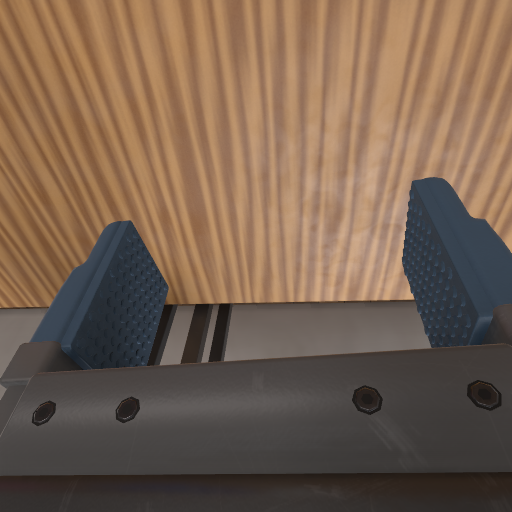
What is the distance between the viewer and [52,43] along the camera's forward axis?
347 millimetres

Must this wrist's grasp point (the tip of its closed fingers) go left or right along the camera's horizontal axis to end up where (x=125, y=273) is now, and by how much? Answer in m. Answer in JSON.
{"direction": "left", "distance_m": 0.049}

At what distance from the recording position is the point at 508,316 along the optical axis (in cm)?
7.0

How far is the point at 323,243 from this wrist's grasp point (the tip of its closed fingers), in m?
0.373

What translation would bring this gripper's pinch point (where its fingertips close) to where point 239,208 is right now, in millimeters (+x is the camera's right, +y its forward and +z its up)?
(-27, 333, 57)

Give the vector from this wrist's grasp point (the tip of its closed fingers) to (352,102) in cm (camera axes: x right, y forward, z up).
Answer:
(9.3, 23.2, 15.2)

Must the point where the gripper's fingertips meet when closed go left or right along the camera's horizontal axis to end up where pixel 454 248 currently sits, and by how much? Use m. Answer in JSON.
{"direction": "right", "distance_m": 0.043}

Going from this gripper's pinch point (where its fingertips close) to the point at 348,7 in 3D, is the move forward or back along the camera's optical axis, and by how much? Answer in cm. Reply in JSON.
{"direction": "forward", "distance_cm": 17.8}

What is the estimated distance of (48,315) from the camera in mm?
98

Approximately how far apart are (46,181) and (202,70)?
258 millimetres

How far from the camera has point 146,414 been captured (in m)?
0.065

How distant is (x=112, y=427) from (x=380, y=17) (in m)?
0.372

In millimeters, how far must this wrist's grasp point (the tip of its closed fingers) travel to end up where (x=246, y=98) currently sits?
286

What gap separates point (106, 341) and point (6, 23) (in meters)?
0.392

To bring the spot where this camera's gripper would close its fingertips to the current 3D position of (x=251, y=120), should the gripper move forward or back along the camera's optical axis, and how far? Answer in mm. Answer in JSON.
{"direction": "forward", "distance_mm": 253}

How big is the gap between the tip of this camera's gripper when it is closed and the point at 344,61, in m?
0.286

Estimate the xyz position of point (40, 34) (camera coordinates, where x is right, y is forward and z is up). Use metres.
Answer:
(-0.209, 0.343, 0.214)

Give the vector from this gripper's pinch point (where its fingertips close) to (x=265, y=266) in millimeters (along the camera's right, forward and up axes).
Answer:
(9, 401, -21)

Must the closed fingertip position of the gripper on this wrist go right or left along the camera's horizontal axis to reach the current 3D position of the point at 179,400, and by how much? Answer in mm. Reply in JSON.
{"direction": "left", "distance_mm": 20}

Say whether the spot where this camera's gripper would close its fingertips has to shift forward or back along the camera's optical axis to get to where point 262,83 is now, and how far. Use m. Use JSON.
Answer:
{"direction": "forward", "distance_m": 0.226}
